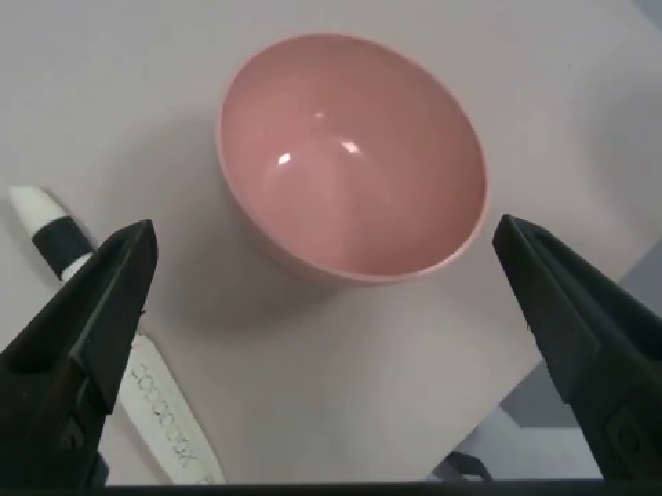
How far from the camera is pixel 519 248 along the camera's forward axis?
4.71 inches

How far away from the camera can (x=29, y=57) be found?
28.3 centimetres

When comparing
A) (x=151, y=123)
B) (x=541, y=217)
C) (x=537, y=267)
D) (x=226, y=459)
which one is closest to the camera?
(x=537, y=267)

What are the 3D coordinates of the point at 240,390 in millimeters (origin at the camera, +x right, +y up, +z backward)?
(-50, -78, -244)

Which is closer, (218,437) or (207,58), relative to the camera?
(218,437)

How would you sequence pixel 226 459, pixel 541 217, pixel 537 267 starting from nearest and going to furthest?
pixel 537 267
pixel 226 459
pixel 541 217

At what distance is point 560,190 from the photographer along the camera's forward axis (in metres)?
0.405

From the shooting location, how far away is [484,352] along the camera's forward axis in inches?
12.18

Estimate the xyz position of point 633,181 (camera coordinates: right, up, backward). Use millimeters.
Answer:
(284, 63, -450)

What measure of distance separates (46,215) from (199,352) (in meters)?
0.111

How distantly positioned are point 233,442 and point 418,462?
0.356 ft

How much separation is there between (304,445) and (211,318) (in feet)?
0.283

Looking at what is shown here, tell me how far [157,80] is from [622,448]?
1.058ft

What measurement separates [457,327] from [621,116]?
0.336 meters

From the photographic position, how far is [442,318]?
30.8 cm

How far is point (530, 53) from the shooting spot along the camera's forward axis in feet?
1.575

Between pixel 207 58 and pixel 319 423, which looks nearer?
pixel 319 423

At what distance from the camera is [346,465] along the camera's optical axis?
0.814 feet

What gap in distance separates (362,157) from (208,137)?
0.106 metres

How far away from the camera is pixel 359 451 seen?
0.254 meters

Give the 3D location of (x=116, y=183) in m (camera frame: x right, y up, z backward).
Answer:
(-0.132, 0.039, -0.268)

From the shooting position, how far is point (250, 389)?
24.6 centimetres

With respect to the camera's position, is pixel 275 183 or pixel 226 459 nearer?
pixel 226 459
